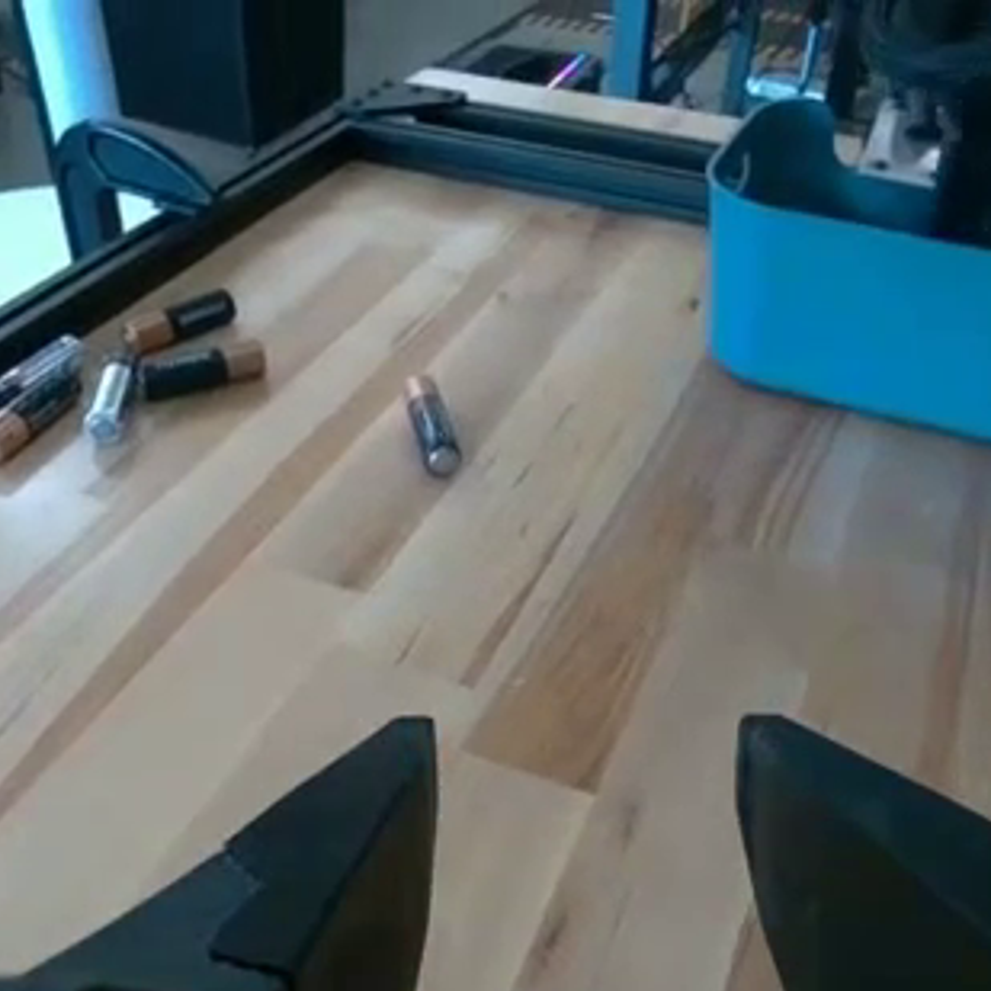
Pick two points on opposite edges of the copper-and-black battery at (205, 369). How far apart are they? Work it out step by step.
Physical size ~ 4.8 cm
Edges: (143, 385), (264, 356)
Size in the image = sqrt((264 - 143)**2 + (385 - 356)**2) = 124 px
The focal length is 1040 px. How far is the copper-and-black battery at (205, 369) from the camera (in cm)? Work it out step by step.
Distance from the camera = focal length * physical size / size in the image = 1040 * 4.8 / 124 = 40.3 cm
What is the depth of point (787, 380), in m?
0.412
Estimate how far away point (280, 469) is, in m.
0.375
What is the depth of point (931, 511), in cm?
37.0
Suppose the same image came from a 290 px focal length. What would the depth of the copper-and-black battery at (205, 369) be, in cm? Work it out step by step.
Distance from the camera = focal length * physical size / size in the image = 290 * 4.8 / 124 = 11.2 cm
